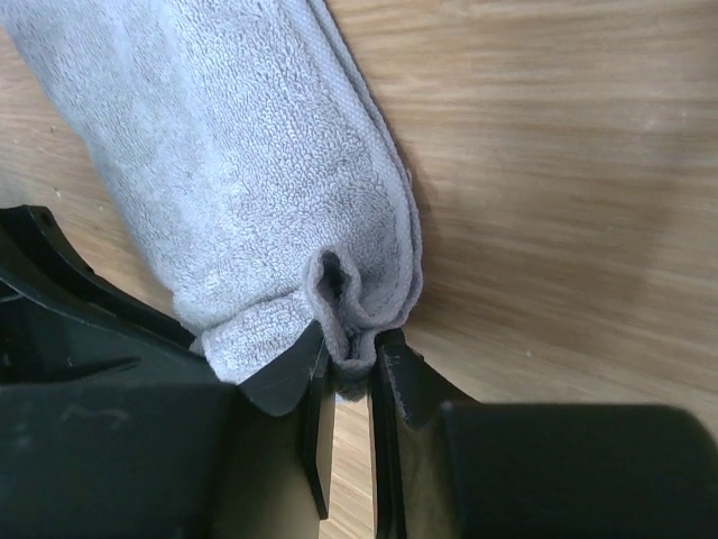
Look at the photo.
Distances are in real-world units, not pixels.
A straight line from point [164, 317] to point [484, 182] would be 6.7 inches long.
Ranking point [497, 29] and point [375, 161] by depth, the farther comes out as point [375, 161].
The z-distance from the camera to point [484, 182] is 4.5 inches.
